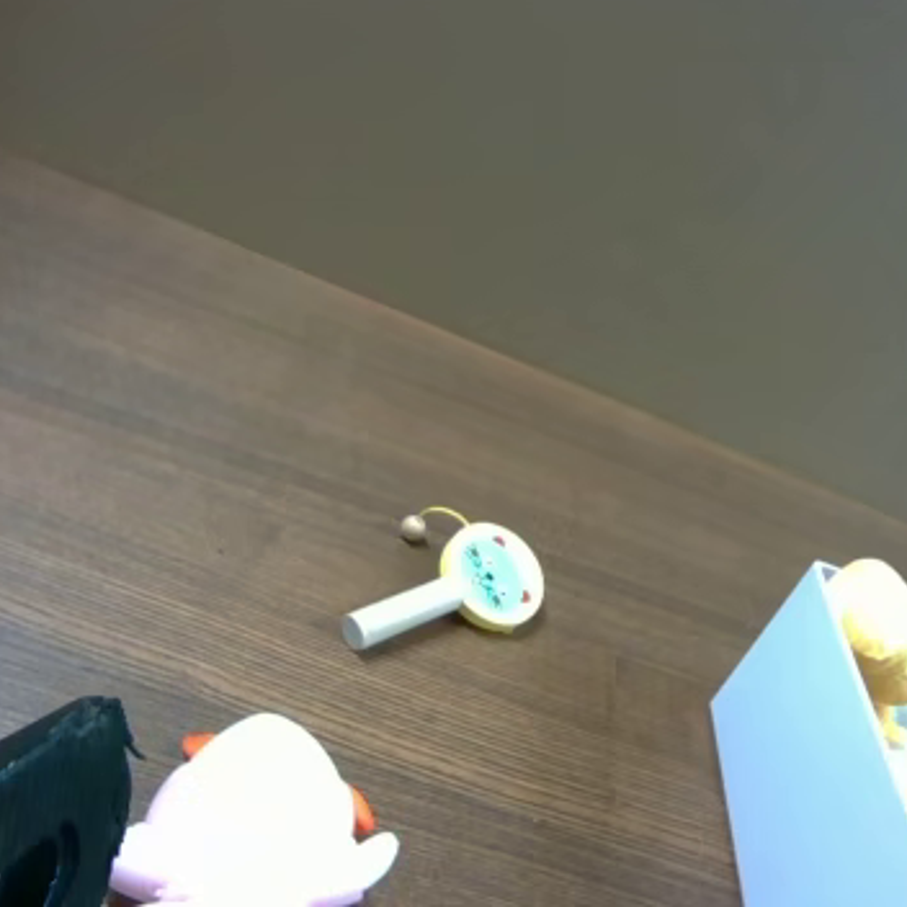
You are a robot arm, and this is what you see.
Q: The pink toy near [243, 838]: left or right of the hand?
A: left
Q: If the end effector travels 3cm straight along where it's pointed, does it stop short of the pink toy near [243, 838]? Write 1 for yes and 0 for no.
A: 1
